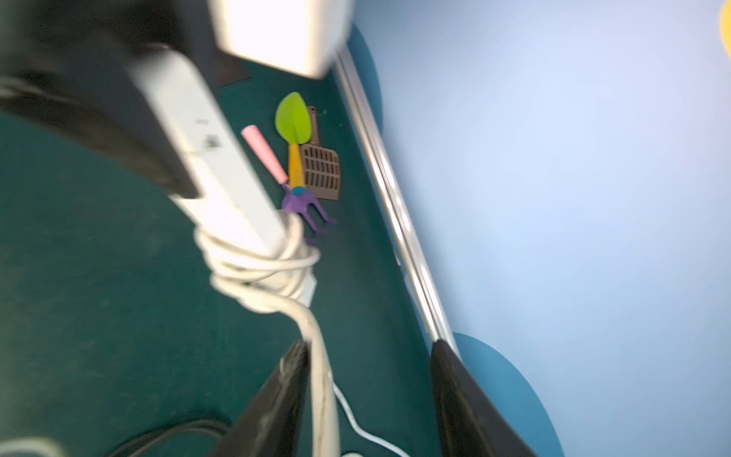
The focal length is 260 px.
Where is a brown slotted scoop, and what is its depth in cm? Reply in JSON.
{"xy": [321, 162], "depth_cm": 50.2}
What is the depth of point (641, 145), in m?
0.291
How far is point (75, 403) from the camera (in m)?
0.250
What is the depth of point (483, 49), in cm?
39.4
